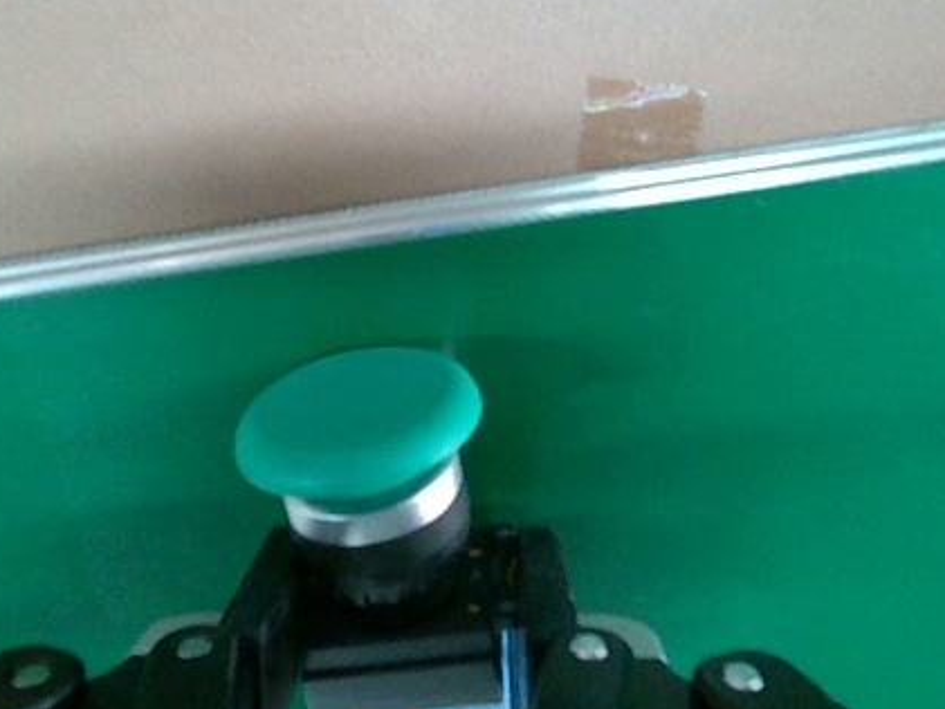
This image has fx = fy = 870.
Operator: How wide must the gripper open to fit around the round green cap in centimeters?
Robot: 3.8
